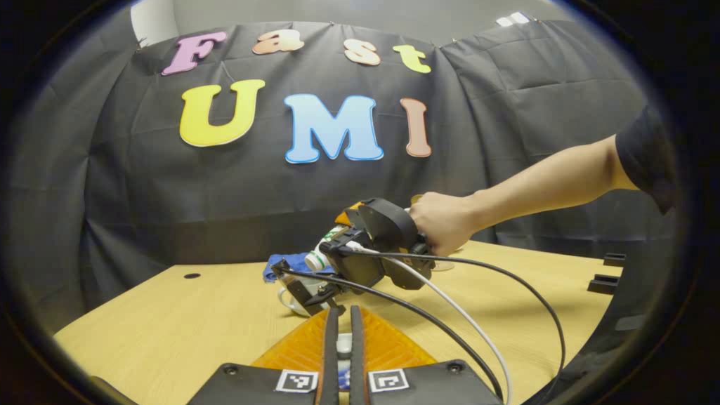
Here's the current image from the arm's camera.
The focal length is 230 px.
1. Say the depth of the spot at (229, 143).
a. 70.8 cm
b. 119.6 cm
a. 70.8 cm
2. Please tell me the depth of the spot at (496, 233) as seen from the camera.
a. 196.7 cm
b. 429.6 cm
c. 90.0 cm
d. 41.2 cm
c. 90.0 cm
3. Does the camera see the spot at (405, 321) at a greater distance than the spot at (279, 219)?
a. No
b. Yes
a. No
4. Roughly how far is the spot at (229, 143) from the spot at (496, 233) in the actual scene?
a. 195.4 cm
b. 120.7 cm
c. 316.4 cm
b. 120.7 cm
